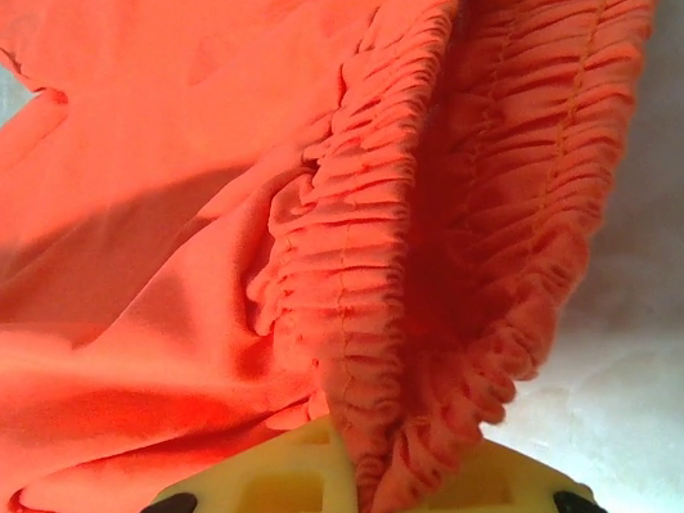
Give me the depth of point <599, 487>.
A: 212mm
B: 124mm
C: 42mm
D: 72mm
B: 124mm
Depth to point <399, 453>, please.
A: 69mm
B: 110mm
A: 69mm
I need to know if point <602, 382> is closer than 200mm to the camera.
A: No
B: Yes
B: Yes
